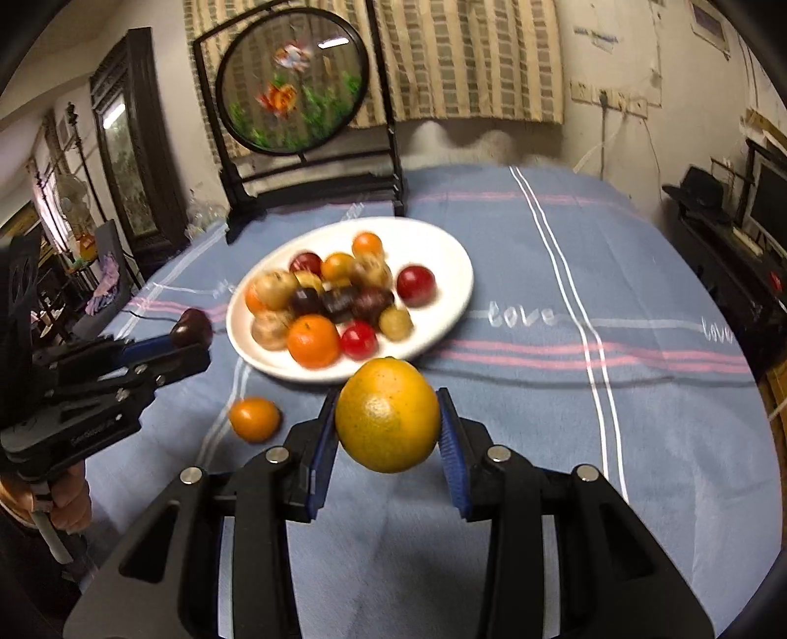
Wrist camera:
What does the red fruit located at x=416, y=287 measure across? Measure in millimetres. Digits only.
35
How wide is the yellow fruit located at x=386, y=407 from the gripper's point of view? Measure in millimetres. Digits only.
38
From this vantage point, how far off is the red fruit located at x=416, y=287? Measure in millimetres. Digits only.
268
